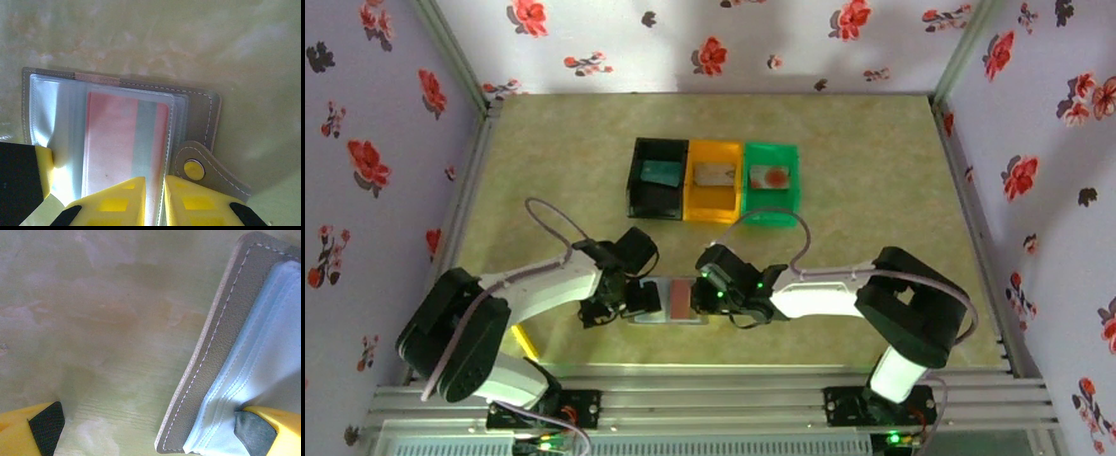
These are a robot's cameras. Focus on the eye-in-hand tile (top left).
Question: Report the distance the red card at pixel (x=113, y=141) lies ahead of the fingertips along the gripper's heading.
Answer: around 27 mm

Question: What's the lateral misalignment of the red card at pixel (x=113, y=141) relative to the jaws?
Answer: left by 26 mm

